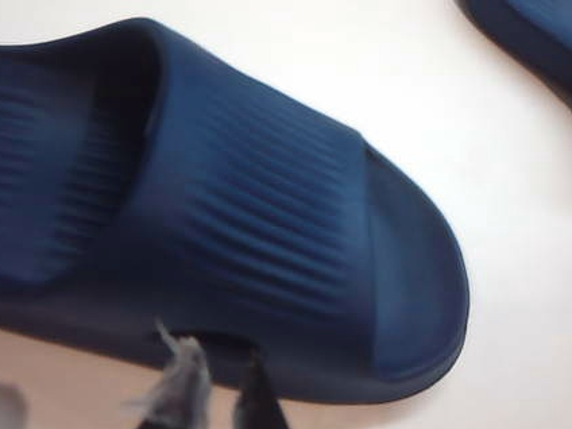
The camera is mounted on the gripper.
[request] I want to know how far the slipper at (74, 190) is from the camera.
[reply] 211 mm
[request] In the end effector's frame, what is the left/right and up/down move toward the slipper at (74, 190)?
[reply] left by 63 mm and down by 41 mm
